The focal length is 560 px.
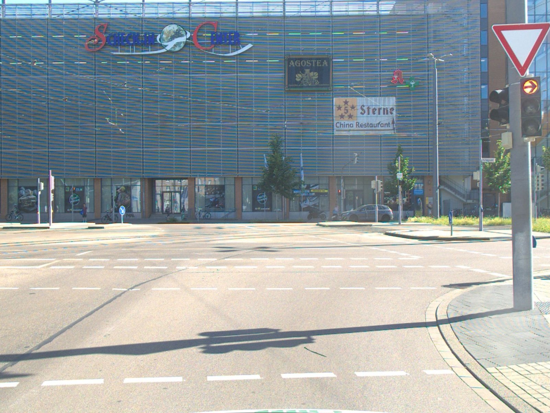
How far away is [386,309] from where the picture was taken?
8354 millimetres

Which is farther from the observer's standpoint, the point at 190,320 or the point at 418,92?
the point at 418,92

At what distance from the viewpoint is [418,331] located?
6.96 m

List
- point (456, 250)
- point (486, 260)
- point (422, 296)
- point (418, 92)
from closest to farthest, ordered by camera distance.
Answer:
1. point (422, 296)
2. point (486, 260)
3. point (456, 250)
4. point (418, 92)

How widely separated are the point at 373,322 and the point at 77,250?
1232 centimetres

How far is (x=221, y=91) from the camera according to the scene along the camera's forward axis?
2460 inches

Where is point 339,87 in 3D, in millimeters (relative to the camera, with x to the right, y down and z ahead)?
(7256, -12734, 62551)

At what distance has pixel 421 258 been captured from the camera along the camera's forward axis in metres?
15.4

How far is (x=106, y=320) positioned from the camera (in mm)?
7232

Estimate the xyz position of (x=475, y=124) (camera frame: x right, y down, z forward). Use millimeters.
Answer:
(22510, -8769, 62438)

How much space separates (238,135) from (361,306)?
181 feet

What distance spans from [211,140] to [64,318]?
2217 inches

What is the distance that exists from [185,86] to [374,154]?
73.8 feet

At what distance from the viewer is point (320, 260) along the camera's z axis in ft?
48.2

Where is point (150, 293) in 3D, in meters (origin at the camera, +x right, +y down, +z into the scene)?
(-2.10, 1.39, 9.28)

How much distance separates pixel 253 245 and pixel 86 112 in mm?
49830

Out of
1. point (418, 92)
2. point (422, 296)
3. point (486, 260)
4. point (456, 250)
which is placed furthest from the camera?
point (418, 92)

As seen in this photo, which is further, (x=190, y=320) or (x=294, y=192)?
(x=294, y=192)

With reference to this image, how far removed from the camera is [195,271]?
12.2 metres

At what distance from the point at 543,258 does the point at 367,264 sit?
5421 mm

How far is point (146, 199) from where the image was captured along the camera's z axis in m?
63.1

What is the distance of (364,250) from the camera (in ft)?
57.8

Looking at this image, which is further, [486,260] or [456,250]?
[456,250]
